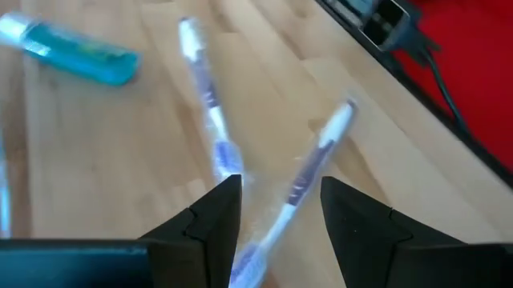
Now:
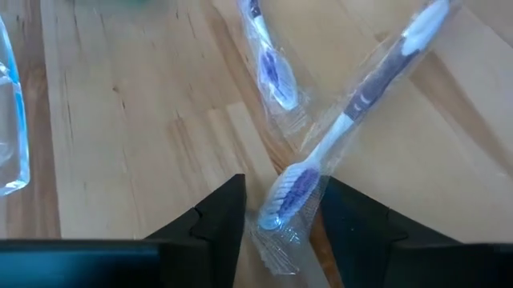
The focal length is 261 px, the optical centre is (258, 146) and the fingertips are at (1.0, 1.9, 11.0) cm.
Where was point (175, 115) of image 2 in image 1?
[144, 192]
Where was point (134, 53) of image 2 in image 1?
[111, 136]
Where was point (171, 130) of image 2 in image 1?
[141, 204]
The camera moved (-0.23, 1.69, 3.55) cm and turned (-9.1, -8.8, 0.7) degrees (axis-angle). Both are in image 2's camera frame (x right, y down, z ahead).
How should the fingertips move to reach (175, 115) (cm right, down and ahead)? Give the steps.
In image 1: (144, 192)
Lens distortion: small
With the camera's turn undone = (144, 192) rotated by (9.1, 8.8, -0.7) degrees = (191, 150)
Disparity in y = 150 - 115 = 35 px
Pixels from centre = 150 - 146 = 4 px
Depth = (focal length × move down - pixels from centre × move ahead) / disparity = (261 × 1.69 - 4 × 3.55) / 35 = (441.09 - 14.2) / 35 = 426.89 / 35 = 12.2 cm
Right of the camera = (x - centre x) × depth / focal length = (175 - 258) × 12.2 / 261 = -3.9 cm
Down from the camera = (y - centre y) × depth / focal length = (115 - 146) × 12.2 / 261 = -1.4 cm
From the fingertips = (right, down, depth) - fingertips = (-3.9, -1.4, 12.2) - (1.0, 1.9, 11.0) = (-4.9, -3.3, 1.2) cm
Is that point where the fingertips would close? no
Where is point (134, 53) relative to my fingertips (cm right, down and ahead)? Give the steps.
In image 1: (111, 136)
Lens distortion: small
With the camera's turn undone = (111, 136) rotated by (9.1, 8.8, -0.7) degrees = (158, 97)
Disparity in y = 97 - 53 = 44 px
Pixels from centre = 97 - 146 = -49 px
Depth = (focal length × move down - pixels from centre × move ahead) / disparity = (261 × 1.69 - (-49) × 3.55) / 44 = (441.09 - (-173.95)) / 44 = 615.04 / 44 = 14.0 cm
Right of the camera = (x - centre x) × depth / focal length = (134 - 258) × 14.0 / 261 = -6.7 cm
Down from the camera = (y - centre y) × depth / focal length = (53 - 146) × 14.0 / 261 = -5.0 cm
From the fingertips = (right, down, depth) - fingertips = (-6.7, -5.0, 14.0) - (1.0, 1.9, 11.0) = (-7.7, -6.9, 3.0) cm
Is that point where the fingertips would close? no
